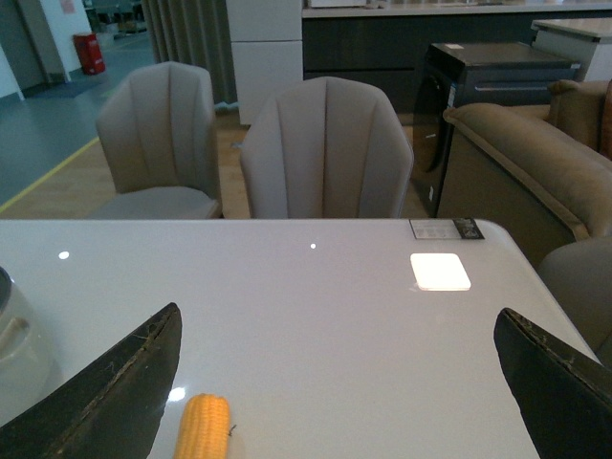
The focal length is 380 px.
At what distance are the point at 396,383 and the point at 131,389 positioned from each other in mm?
460

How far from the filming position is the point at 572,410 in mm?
74

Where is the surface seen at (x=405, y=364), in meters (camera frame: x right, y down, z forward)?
(0.133, 0.174, 0.506)

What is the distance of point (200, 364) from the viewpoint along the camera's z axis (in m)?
0.496

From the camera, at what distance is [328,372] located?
1.619 ft

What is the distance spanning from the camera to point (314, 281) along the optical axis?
65.2 centimetres

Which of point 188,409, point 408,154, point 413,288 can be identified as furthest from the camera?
point 408,154

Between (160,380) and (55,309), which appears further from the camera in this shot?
(55,309)

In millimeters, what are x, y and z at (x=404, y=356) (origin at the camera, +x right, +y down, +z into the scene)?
(133, 167, 518)

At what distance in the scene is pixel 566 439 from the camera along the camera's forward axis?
7.6cm

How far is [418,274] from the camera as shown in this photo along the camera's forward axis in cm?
66.6

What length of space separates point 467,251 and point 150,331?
720 millimetres

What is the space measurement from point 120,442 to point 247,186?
970mm

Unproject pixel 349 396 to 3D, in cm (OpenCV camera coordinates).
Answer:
(5.3, 19.8, 46.4)

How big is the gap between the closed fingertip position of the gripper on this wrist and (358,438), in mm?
382

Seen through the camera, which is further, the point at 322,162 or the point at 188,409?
the point at 322,162

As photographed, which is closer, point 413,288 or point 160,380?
point 160,380

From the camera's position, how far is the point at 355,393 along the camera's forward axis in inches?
18.39

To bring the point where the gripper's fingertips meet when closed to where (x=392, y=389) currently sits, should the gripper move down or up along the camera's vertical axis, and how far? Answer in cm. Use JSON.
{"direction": "down", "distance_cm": 17.2}

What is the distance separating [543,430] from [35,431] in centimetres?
9.8

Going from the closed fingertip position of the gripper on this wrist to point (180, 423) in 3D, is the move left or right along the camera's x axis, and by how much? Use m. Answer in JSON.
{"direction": "left", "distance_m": 0.139}

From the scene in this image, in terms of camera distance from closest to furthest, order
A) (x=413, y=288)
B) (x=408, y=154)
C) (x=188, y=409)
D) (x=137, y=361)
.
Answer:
(x=137, y=361), (x=188, y=409), (x=413, y=288), (x=408, y=154)

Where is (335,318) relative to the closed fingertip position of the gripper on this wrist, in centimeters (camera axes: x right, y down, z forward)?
(3.6, 10.6, 47.8)

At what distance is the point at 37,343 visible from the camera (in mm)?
429

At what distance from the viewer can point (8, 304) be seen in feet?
1.298

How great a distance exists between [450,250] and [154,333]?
712mm
